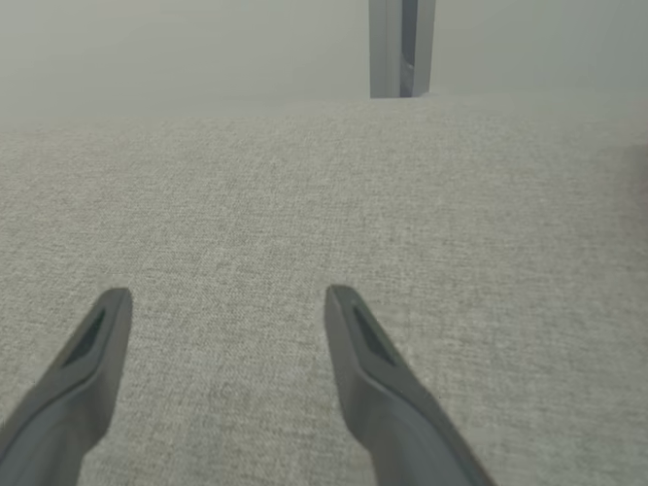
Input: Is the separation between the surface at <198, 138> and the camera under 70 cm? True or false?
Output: true
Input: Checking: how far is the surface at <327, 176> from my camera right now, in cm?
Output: Around 21.9 cm.
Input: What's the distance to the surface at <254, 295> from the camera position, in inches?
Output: About 6.2 in from the camera.
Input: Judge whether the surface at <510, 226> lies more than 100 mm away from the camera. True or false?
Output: true
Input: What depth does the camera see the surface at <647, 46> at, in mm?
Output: It's 534 mm away.
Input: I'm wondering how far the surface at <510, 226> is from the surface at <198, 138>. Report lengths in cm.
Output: It comes to 17.2 cm.
